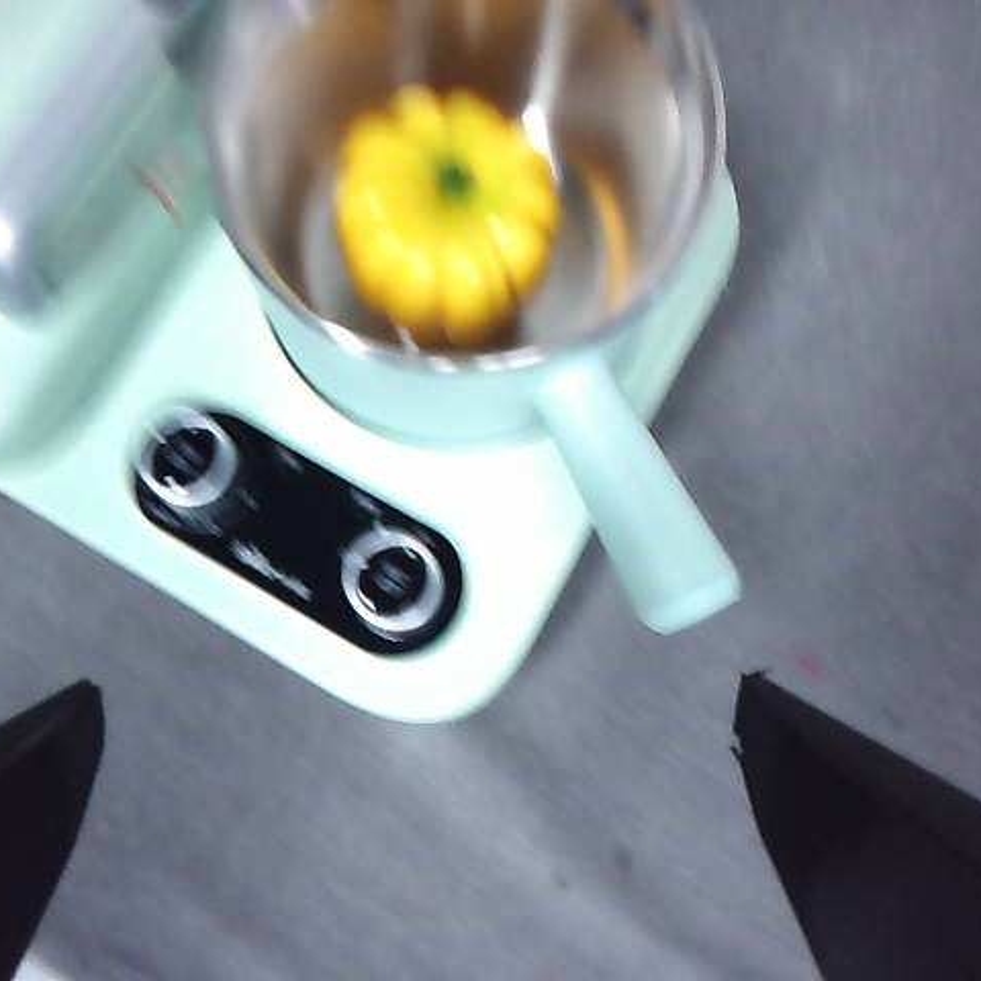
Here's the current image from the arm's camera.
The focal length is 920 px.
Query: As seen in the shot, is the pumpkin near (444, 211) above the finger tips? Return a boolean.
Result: True.
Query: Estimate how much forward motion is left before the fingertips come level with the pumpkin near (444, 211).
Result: About 21.5 cm.
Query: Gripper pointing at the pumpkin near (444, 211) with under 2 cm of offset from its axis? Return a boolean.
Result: False
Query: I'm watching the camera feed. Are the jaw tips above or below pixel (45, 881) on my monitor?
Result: Above.
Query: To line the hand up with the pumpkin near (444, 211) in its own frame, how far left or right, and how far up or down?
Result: Right: 0.8 cm and up: 4.7 cm.
